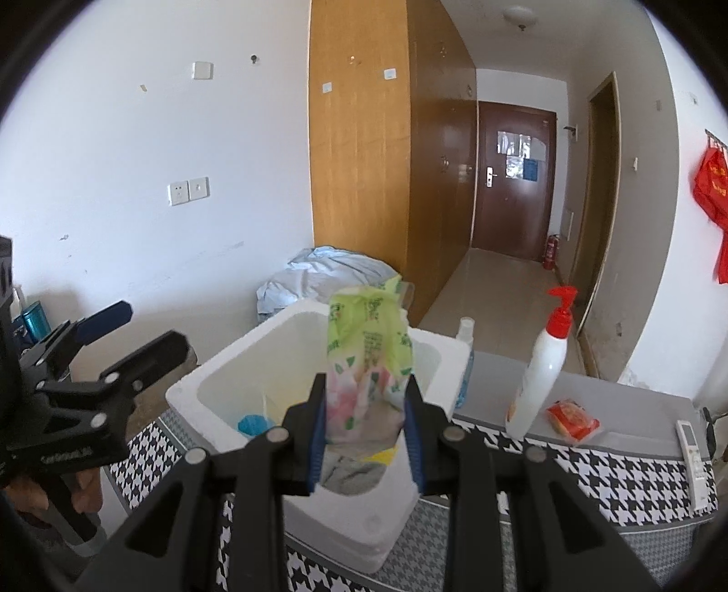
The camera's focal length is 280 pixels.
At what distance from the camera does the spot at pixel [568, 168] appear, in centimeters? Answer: 235.0 cm
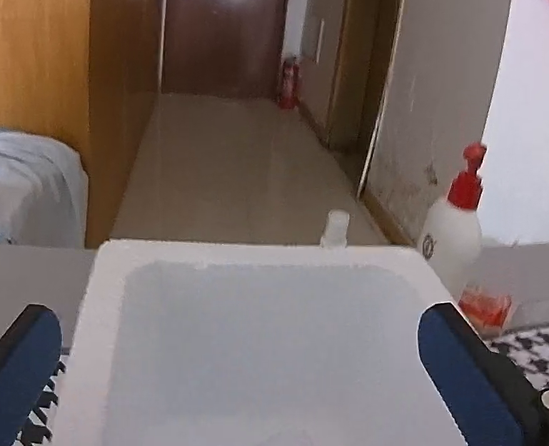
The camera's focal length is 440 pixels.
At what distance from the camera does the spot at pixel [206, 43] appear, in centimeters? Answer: 346.0 cm
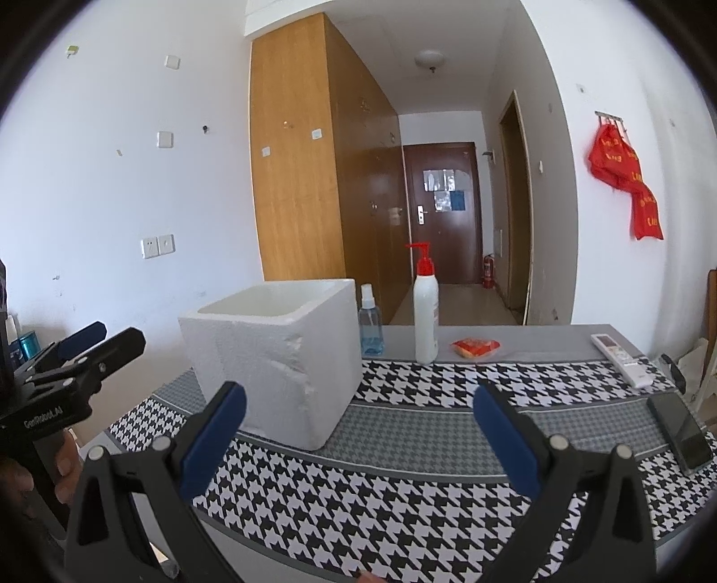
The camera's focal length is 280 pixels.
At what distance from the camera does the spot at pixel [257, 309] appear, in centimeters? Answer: 40.9 cm
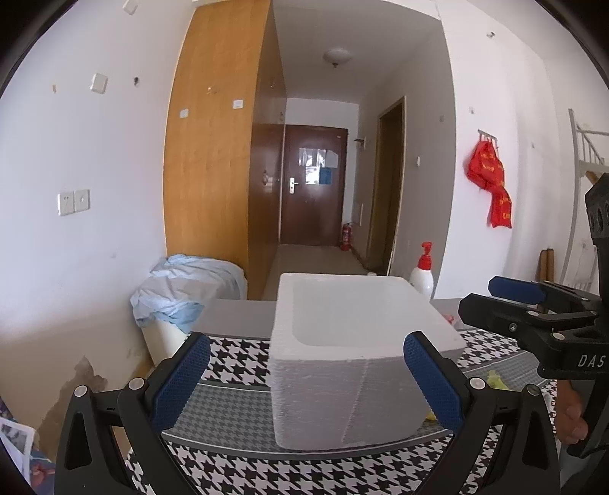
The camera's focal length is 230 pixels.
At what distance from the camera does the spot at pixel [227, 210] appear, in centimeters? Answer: 132.7 cm
